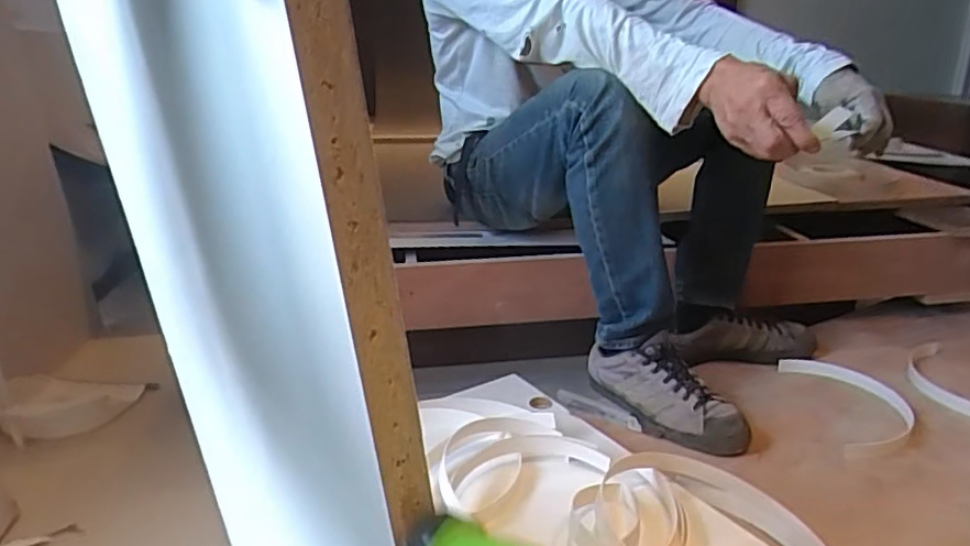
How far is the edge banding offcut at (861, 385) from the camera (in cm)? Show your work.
Edge pixels: (799, 359), (876, 456)
True size ≈ 17.9 cm
Apparent size = √((876 - 799)² + (456 - 359)²) = 124 px
Focal length ≈ 650 px
Depth = focal length · true size / apparent size = 650 · 17.9 / 124 = 93.8 cm
